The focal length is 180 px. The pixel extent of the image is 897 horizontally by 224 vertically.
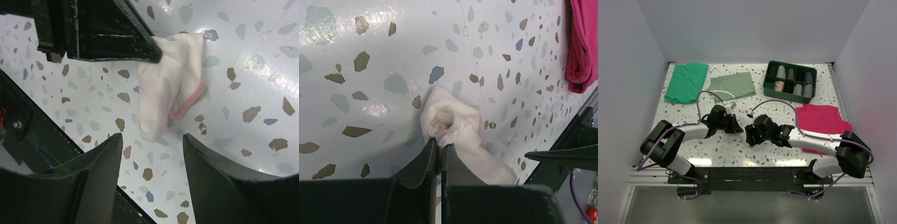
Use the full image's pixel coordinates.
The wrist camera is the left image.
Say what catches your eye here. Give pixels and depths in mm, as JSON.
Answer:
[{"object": "underwear", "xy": [170, 93], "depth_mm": 194}, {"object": "speckled table", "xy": [252, 70], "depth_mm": 184}]

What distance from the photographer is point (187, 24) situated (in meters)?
0.204

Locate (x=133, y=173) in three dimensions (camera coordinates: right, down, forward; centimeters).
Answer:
(-2.7, 8.1, 25.8)

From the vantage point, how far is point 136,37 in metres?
0.168

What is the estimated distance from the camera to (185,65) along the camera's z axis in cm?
19.8

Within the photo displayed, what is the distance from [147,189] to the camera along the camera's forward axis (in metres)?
0.251

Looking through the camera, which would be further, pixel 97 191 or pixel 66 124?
pixel 66 124

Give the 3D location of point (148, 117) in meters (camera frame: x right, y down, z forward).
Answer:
(-0.005, 0.003, 0.190)

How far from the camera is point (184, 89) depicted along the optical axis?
0.207 m

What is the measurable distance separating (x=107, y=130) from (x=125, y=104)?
50 mm

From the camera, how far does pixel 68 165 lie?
0.269 feet

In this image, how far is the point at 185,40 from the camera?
0.638ft

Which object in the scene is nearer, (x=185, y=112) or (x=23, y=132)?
(x=185, y=112)

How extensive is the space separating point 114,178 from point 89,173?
4.7cm

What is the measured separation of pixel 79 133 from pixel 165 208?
17.0 cm

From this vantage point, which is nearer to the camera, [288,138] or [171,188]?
[288,138]

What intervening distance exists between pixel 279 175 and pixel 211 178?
0.506 ft

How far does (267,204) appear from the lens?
0.045m
